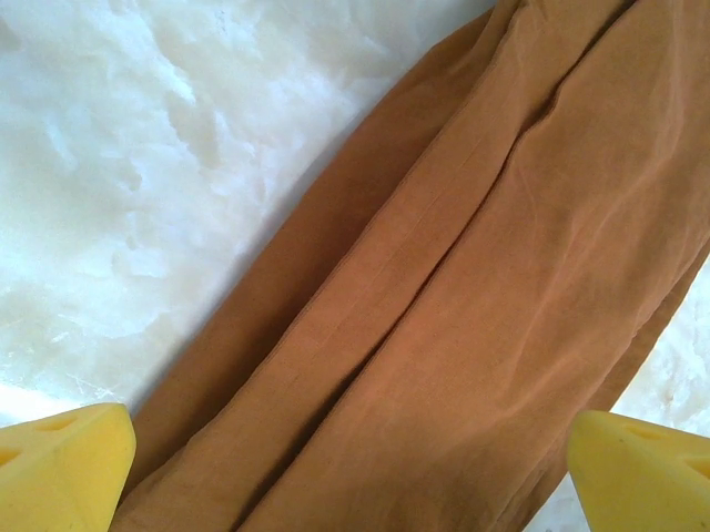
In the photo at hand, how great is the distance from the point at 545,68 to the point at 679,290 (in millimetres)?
206

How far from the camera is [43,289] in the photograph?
15.4 cm

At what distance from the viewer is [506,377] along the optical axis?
0.734 feet

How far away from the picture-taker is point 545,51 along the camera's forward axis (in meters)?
0.197

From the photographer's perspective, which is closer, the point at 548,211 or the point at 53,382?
the point at 53,382

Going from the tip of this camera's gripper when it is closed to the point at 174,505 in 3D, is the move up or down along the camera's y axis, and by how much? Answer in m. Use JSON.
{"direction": "down", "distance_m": 0.053}

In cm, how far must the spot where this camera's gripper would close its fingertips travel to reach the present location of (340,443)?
10.1

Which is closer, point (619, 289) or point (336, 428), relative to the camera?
point (336, 428)

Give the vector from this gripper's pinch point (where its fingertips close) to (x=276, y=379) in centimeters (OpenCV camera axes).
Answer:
(-2.8, 0.8, 7.4)

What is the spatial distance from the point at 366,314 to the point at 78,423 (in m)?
0.114

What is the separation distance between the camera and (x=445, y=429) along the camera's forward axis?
0.708 ft

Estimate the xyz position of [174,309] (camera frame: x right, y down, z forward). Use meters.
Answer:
(-0.069, 0.016, 0.175)

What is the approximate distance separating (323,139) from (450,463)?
0.175 metres

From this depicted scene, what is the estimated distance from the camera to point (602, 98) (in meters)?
0.217

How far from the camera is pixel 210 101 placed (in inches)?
6.54

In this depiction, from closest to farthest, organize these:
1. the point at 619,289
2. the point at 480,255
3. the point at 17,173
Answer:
the point at 17,173, the point at 480,255, the point at 619,289

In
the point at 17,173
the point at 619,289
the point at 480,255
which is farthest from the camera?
the point at 619,289

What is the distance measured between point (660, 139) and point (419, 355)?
0.185 m

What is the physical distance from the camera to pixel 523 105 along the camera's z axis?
0.198 meters

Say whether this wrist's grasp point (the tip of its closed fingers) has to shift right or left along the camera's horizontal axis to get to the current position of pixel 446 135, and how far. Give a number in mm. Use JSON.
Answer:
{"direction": "right", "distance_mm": 39}

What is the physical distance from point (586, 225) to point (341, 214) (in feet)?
0.443

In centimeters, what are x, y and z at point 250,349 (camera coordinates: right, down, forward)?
(-3.9, 3.2, 17.6)

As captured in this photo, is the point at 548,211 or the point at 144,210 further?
the point at 548,211

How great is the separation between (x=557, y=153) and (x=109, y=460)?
21.5 cm

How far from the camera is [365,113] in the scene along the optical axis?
0.196m

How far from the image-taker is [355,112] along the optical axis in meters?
0.193

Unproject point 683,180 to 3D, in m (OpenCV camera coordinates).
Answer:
(0.209, -0.056, 0.268)
